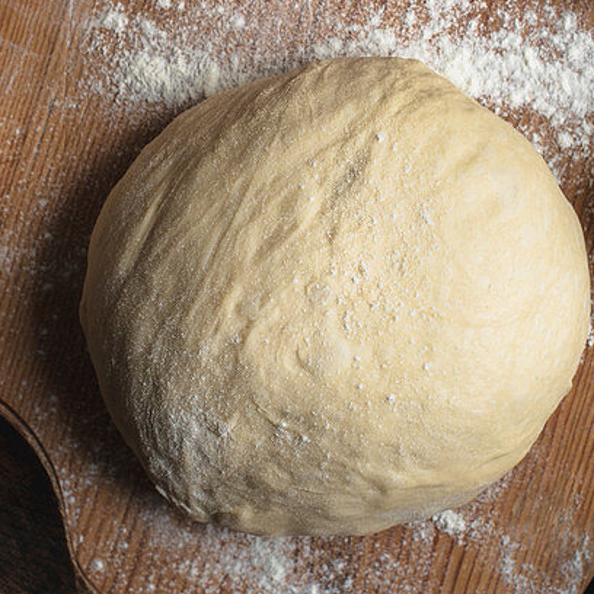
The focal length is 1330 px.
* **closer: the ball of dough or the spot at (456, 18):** The ball of dough
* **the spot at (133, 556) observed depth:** 18.2 in
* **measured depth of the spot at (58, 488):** 17.8 in
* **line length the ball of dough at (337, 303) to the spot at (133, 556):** 5.3 in
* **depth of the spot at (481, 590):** 18.5 in
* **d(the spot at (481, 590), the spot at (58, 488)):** 6.0 in
